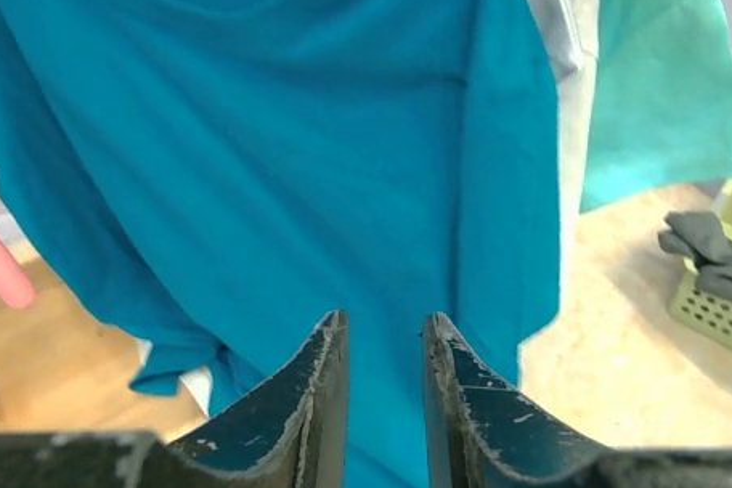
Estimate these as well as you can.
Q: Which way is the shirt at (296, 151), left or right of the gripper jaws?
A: Left
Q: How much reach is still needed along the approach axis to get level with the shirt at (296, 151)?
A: Around 162 millimetres
